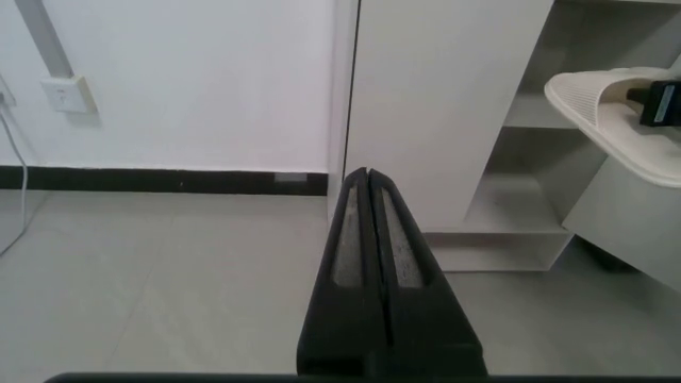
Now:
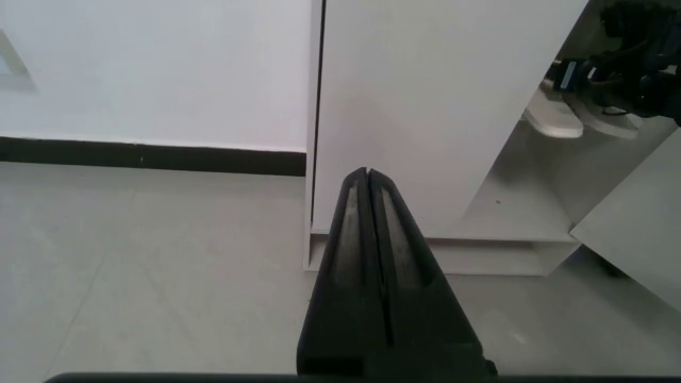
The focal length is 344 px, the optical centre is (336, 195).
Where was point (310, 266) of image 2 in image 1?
hidden
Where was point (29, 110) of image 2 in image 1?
[92, 143]
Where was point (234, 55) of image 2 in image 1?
[269, 91]
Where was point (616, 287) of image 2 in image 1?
[610, 279]
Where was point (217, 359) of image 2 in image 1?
[261, 346]
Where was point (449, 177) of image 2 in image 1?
[454, 174]
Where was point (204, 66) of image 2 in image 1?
[244, 100]
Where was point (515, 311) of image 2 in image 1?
[522, 301]
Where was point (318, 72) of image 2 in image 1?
[352, 90]
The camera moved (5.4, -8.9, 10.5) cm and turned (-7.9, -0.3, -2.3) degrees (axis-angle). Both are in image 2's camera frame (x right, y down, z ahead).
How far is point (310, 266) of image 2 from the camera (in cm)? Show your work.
In image 1: hidden, so can't triangulate
Depth ≈ 69.3 cm
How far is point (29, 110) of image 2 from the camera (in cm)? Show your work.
In image 1: (92, 143)
Lens distortion: small
With the camera's turn undone = (92, 143) rotated by (7.9, 0.3, 2.3) degrees = (90, 83)
Shift in x = 90 - 29 = 61 px
Pixels from centre = 90 - 336 = -246 px
Depth = (focal length · move right - pixels from centre · move ahead) / shift = (344 · 5.4 - (-246) · 10.5) / 61 = (1857.6 - (-2583)) / 61 = 4440.6 / 61 = 72.8 cm
